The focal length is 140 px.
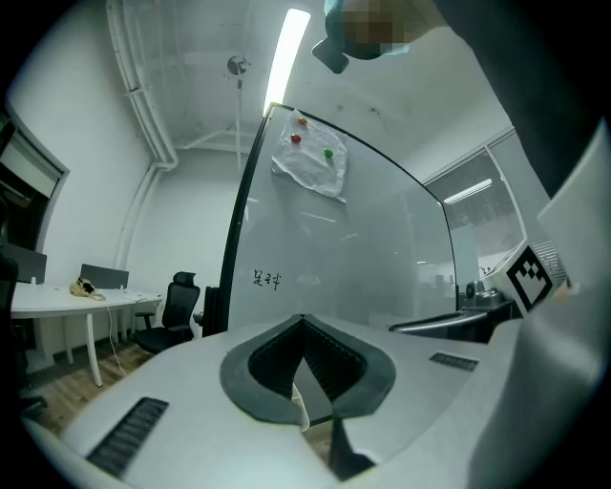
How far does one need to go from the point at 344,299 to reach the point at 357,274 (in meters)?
0.067

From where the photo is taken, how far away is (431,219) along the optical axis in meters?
0.586

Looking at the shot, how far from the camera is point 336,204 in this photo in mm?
337

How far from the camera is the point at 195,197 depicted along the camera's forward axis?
184.8cm

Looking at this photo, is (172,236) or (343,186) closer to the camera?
(343,186)

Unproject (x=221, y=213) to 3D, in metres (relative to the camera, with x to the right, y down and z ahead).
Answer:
(-1.238, -0.472, 1.963)

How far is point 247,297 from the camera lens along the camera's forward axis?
8.77 inches

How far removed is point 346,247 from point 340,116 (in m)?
2.511

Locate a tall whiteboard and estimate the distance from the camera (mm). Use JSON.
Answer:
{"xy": [363, 259], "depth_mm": 337}

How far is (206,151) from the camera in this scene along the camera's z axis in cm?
205.0

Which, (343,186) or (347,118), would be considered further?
(347,118)

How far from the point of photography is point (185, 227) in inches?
67.49

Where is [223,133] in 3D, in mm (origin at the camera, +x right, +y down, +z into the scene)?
(-1327, -1865, 1861)

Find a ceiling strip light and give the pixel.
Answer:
(288, 39)

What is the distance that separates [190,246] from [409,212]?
7.633ft

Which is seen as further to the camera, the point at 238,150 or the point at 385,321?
the point at 238,150

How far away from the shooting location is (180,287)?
1285 mm

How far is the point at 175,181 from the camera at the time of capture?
5.711 ft

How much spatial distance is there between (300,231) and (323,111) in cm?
245.1
